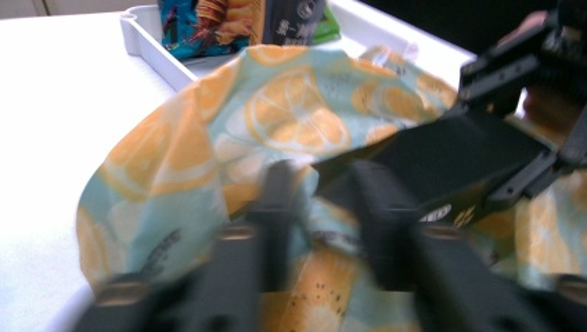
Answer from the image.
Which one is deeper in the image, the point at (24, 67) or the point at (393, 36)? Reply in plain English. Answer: I'd go with the point at (393, 36).
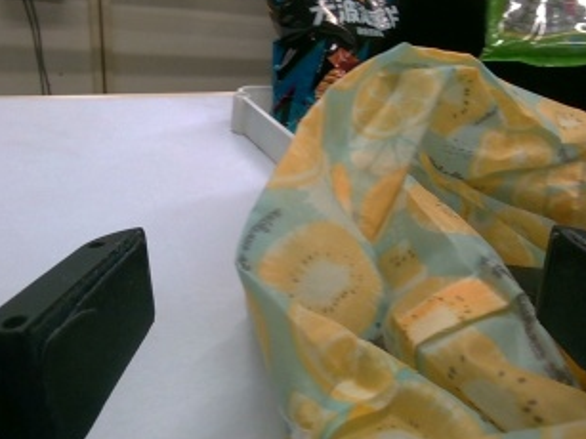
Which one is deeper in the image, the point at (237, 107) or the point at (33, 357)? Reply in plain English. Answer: I'd go with the point at (237, 107).
